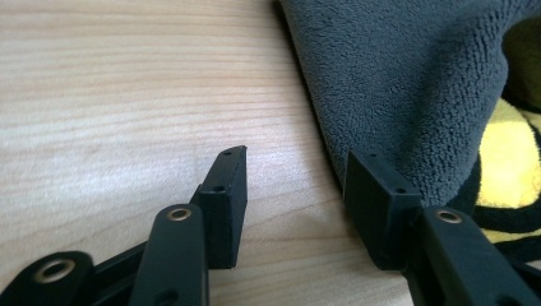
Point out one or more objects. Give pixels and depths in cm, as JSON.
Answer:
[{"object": "grey cloth", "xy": [408, 82], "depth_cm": 15.2}]

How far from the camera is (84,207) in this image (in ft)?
0.342

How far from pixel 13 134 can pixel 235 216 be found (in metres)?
0.097

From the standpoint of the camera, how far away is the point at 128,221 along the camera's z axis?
10.7 centimetres

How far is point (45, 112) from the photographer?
11.1cm

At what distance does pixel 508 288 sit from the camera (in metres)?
0.048

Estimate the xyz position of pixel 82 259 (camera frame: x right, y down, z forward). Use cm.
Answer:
(-4.0, 2.3, 5.8)

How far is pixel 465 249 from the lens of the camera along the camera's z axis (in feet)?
0.186

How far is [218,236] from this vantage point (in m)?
0.076

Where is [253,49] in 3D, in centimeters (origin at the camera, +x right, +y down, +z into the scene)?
(-0.9, -6.0, 15.9)

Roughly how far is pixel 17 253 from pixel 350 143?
5.31 inches

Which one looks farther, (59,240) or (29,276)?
(59,240)

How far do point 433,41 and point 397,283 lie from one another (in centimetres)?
13.3

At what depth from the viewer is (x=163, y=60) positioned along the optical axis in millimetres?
136

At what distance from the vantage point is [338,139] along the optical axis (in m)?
0.132

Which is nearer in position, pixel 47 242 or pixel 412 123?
pixel 47 242

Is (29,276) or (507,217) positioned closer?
(29,276)

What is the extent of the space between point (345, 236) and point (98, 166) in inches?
4.46
